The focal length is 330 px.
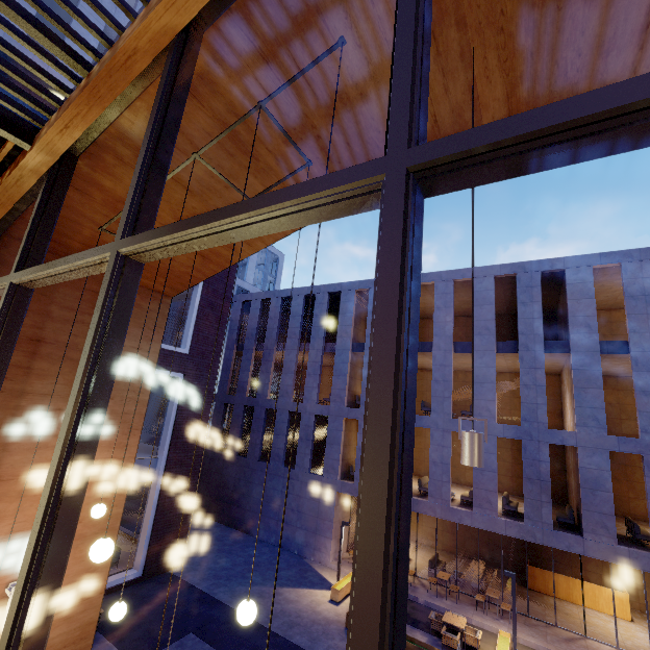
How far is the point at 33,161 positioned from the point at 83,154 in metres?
0.50

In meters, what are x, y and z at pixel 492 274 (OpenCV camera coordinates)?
(8.70, -2.63, 17.41)

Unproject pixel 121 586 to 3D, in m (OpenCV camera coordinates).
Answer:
(-8.39, 10.80, 13.65)

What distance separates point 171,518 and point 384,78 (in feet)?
61.0

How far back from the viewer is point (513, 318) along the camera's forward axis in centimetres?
2272

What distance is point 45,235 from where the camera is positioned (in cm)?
354

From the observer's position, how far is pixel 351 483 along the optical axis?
18247mm

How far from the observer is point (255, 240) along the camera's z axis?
226 inches

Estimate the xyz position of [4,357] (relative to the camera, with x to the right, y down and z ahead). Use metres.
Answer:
(-3.12, 0.32, 3.22)

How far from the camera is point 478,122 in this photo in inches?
168

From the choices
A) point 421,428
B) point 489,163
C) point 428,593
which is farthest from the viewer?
point 421,428

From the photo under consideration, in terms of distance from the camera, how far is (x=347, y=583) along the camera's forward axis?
15.2m

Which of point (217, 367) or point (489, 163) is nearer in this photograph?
point (489, 163)

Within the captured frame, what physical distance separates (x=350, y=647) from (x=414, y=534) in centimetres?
2580

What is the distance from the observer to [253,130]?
12.9 ft

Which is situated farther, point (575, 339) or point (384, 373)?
point (575, 339)

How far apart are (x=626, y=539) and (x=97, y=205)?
20687 mm

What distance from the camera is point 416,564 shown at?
57.2 feet

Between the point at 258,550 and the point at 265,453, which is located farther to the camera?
the point at 265,453

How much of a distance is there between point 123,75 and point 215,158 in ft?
4.27

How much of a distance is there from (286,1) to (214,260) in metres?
3.98

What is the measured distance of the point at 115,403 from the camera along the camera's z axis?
6.00m

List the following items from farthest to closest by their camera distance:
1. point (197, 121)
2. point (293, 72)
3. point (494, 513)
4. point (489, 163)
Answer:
point (494, 513)
point (197, 121)
point (293, 72)
point (489, 163)
